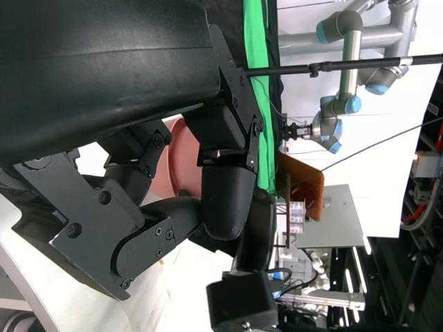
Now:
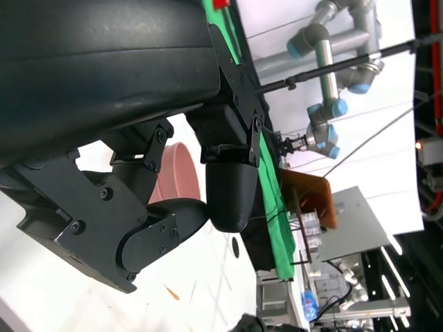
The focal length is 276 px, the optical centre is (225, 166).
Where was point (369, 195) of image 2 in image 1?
[356, 195]
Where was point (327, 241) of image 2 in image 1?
[308, 230]
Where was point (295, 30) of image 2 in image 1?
[329, 12]
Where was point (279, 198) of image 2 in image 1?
[273, 180]
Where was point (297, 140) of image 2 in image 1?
[303, 127]
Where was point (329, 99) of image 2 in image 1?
[345, 94]
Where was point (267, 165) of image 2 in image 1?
[269, 148]
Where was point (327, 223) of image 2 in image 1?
[312, 214]
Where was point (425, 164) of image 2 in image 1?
[416, 176]
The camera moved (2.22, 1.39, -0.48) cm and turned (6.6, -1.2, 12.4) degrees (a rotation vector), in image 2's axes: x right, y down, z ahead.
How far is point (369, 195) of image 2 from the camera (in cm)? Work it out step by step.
Match in image 1: (356, 195)
Lens distortion: small
Corrected for the turn = (356, 195) rotated by (-6.6, 1.2, -12.4) degrees = (372, 197)
Disparity in x = 372 - 369 = 3 px, too small to triangulate
Depth ~ 231.1 cm
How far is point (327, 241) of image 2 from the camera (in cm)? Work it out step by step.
Match in image 1: (308, 230)
Lens distortion: small
Corrected for the turn = (308, 230) rotated by (-6.6, 1.2, -12.4) degrees = (333, 244)
Disparity in x = 333 - 327 = 6 px, too small to triangulate
Depth ~ 152.3 cm
